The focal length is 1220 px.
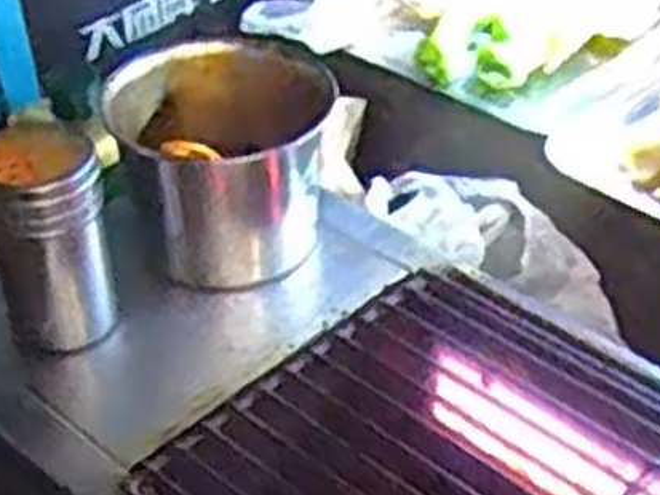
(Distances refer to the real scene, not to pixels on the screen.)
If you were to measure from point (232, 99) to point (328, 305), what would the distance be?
0.454 ft

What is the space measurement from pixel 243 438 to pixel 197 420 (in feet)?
0.086

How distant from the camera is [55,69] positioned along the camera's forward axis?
0.876 m

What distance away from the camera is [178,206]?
0.706m

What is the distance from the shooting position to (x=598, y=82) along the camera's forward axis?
3.013 feet

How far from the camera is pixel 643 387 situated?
64.7cm

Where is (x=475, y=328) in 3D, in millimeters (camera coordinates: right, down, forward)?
(80, 45, 681)

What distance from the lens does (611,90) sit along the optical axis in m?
0.910

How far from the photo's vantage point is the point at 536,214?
2.763 feet

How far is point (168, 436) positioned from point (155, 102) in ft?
0.704

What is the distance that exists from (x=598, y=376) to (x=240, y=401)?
0.190 metres

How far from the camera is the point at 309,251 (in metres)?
0.741

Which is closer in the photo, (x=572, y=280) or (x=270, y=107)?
(x=270, y=107)

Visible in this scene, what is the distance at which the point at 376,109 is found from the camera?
0.924 m

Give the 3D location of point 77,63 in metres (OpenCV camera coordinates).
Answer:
(-0.184, -0.134, 0.891)

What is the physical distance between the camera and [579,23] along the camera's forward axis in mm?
948

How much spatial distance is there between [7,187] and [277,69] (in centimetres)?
19.7

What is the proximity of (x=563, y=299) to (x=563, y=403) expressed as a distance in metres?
0.207

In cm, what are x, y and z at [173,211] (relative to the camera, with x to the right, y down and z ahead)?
(-9.1, -2.1, 70.7)
